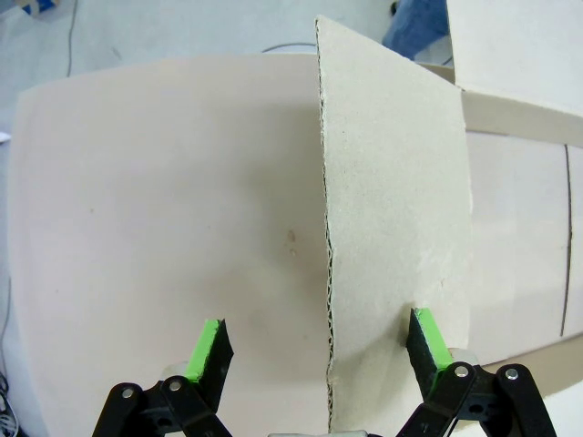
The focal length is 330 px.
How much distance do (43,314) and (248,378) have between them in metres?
0.230

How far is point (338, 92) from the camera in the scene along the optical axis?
127mm

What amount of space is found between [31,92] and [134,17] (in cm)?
123.1

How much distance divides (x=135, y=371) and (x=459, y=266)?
299 mm

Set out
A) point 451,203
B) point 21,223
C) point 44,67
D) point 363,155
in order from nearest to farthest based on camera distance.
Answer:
point 363,155 < point 451,203 < point 21,223 < point 44,67

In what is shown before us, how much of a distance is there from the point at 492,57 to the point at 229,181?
0.776 ft

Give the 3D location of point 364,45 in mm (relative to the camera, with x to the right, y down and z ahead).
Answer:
(34, -82, 136)

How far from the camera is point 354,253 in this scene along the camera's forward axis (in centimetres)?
12.8

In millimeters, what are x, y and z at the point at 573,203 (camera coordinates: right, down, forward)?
(343, -24, 298)

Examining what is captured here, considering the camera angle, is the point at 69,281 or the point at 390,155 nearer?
the point at 390,155

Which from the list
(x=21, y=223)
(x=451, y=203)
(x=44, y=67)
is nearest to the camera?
(x=451, y=203)

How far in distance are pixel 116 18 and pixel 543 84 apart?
1.594 metres

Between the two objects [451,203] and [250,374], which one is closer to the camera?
[451,203]

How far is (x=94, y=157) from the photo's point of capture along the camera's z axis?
274mm

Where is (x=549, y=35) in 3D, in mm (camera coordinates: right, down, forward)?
(218, -158, 183)

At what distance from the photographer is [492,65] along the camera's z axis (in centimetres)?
18.9

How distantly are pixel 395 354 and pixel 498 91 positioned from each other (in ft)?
0.634

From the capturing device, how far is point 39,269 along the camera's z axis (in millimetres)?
273

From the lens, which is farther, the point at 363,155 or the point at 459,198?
the point at 459,198

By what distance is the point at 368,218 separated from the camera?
0.132m

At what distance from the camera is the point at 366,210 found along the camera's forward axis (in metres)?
0.132

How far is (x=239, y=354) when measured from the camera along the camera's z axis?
284 mm

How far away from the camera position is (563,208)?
29.8cm
